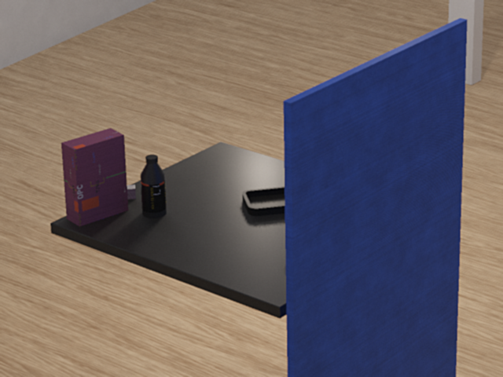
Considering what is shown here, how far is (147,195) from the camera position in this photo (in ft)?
13.819

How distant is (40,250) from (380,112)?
231.5 centimetres

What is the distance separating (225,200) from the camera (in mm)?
4320

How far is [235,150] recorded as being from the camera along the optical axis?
4.611 meters

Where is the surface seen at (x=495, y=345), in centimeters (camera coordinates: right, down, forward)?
(73.6, 47.5, 522.2)

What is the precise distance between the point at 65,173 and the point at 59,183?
2.225 meters

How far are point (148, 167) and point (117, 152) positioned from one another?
3.27 inches

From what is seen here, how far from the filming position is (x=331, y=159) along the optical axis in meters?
3.731

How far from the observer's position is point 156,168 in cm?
419.6

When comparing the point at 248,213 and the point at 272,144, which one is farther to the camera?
the point at 272,144

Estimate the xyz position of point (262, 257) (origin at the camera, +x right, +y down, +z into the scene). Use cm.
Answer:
(2.5, 16.0, 402.8)

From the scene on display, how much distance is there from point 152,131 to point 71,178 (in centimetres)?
267.2

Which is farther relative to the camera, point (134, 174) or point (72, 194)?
point (134, 174)

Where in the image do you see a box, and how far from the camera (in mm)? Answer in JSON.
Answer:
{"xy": [94, 177], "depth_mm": 4180}

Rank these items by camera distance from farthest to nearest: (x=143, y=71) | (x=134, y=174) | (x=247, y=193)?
(x=143, y=71)
(x=134, y=174)
(x=247, y=193)

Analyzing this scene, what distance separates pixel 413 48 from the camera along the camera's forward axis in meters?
3.873

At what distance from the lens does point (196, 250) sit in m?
4.065

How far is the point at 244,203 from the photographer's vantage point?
4.282m
